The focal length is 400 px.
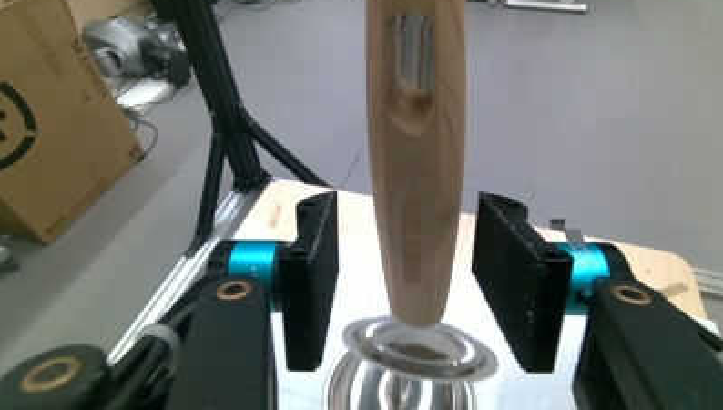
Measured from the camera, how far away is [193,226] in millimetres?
1371

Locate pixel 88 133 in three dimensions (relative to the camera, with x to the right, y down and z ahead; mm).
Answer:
(-965, -251, 1399)

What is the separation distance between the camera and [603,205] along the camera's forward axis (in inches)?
53.40

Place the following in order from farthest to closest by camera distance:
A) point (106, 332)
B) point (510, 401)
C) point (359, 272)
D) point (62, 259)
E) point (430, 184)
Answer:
point (62, 259) → point (106, 332) → point (359, 272) → point (510, 401) → point (430, 184)

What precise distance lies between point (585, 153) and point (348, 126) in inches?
38.10

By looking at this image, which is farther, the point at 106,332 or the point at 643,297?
the point at 106,332

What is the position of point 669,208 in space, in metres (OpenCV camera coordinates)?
(1.067, 0.012, 1.336)

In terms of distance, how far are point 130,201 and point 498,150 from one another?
1.430 meters

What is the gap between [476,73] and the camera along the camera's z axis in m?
1.994

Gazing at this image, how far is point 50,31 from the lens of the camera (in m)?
1.214

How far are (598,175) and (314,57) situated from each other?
1514 mm

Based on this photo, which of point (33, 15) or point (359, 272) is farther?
point (33, 15)

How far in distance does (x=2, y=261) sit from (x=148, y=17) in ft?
6.461

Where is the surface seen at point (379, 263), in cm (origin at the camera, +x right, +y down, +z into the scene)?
(2.3, 7.3, 49.2)

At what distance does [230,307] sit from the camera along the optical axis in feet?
0.224

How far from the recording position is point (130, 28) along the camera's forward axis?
194.8 cm

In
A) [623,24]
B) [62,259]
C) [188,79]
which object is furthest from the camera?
[623,24]

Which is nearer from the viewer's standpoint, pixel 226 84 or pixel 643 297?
pixel 643 297

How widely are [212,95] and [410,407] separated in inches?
42.94

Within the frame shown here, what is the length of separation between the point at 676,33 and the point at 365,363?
9.155ft

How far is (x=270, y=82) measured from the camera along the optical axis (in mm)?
1995

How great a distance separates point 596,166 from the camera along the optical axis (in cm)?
148.8

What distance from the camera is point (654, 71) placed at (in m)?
1.937
